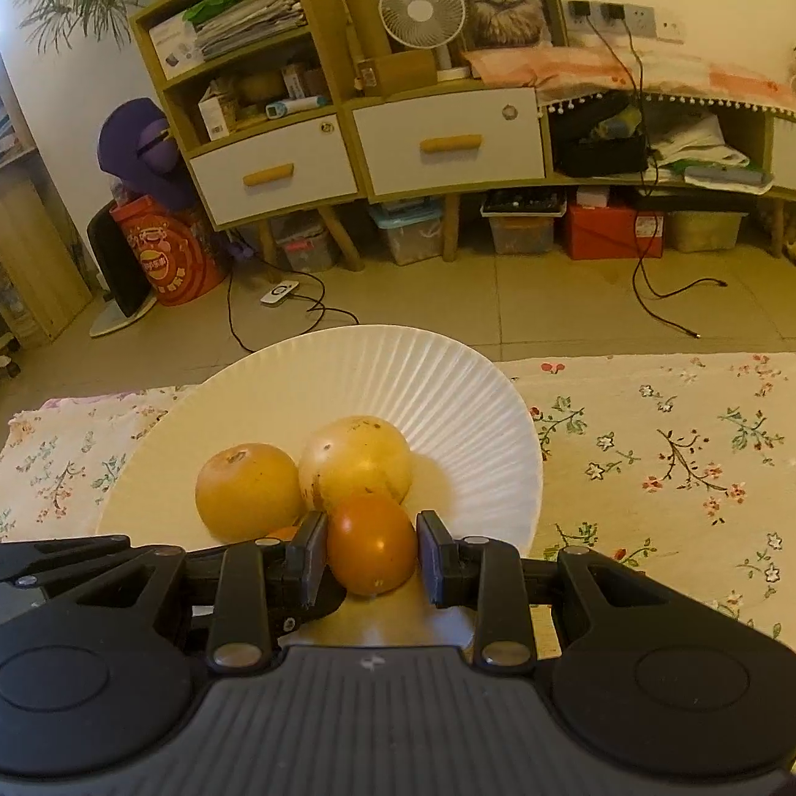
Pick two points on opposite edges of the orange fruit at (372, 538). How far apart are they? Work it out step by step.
Actual size ~ 3.2 cm
Opposite edges: (372, 493), (372, 595)
Size in pixels = 595 - 493 = 102 px
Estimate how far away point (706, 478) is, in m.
0.17
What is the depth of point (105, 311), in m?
1.37
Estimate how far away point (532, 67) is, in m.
0.63
